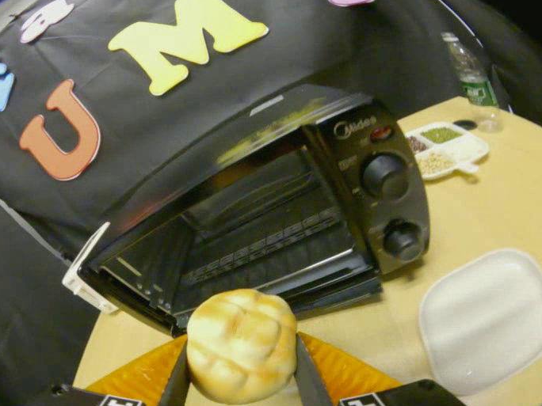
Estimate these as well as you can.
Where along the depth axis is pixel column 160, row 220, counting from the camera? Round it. 20 centimetres
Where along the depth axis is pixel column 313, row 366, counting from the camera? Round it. 9 centimetres
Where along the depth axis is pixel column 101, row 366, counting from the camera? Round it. 33 centimetres
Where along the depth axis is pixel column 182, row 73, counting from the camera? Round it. 51 centimetres
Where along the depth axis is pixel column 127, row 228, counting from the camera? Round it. 21 centimetres
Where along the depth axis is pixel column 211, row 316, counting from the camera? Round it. 11 centimetres
